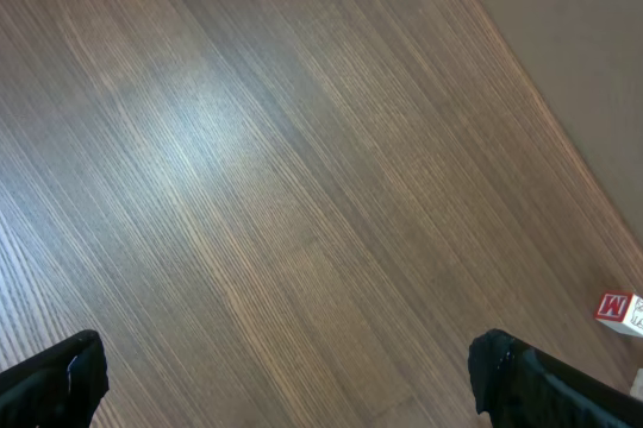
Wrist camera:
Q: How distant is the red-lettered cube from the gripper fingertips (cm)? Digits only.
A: 39.8
